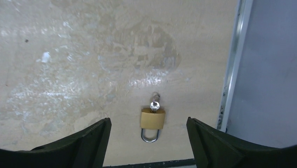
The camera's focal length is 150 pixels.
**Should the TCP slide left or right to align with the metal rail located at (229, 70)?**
Right.

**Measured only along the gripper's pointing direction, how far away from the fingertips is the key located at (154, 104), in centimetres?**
About 7.0 centimetres.

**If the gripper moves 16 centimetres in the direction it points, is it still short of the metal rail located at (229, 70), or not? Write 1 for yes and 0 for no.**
0

